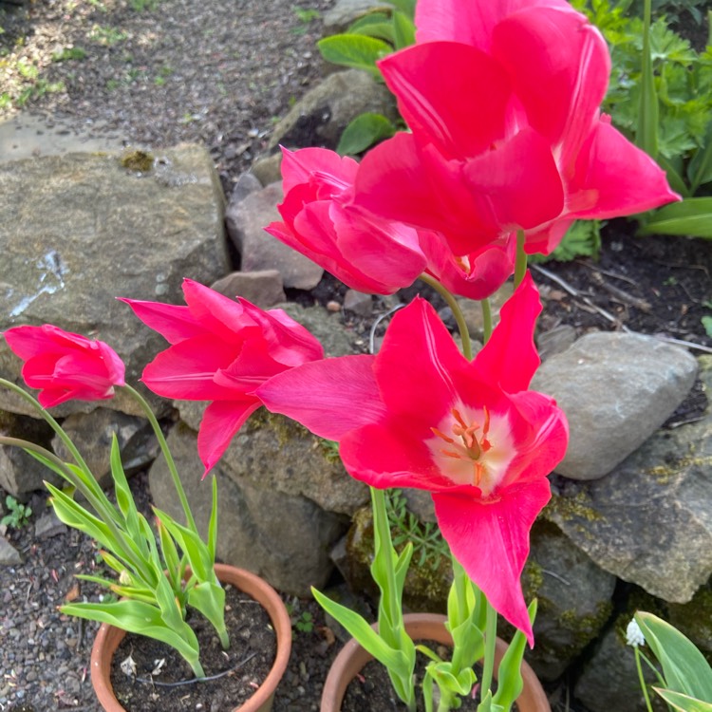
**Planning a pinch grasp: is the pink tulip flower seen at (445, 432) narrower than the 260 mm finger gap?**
yep

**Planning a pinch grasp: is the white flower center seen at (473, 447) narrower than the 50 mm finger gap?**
yep

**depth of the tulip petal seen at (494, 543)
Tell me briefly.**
Looks like 380 mm.

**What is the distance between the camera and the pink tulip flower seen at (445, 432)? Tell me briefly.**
I'd estimate 434 mm.

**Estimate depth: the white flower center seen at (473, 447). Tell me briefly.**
About 433 mm.

